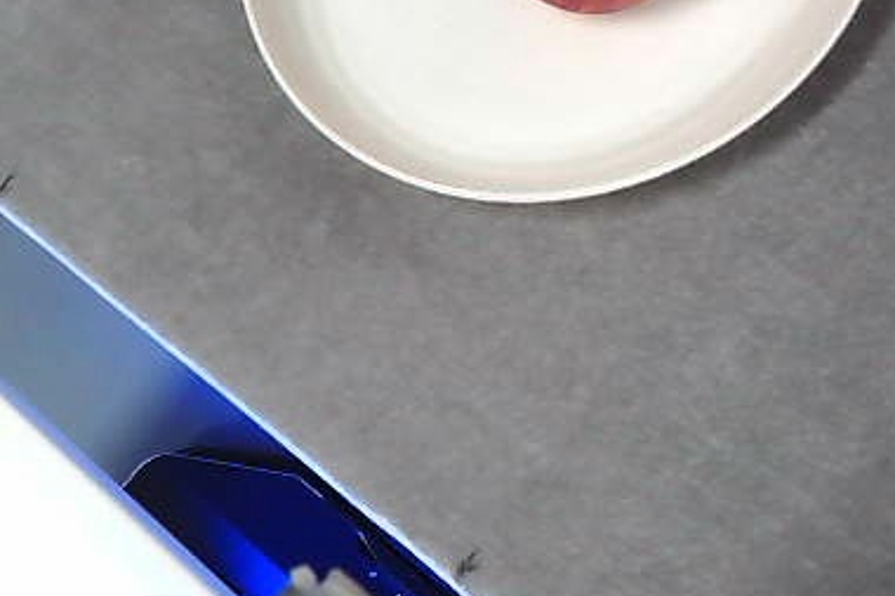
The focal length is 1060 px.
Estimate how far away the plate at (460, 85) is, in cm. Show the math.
Physical size ≈ 18.7 cm
Edges: (250, 21), (849, 21)
Apparent size = 849 - 250 = 599 px
Depth = focal length · physical size / apparent size = 1060 · 18.7 / 599 = 33.1 cm
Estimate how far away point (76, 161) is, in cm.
39.6
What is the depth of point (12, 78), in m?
0.410
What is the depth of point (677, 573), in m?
0.316
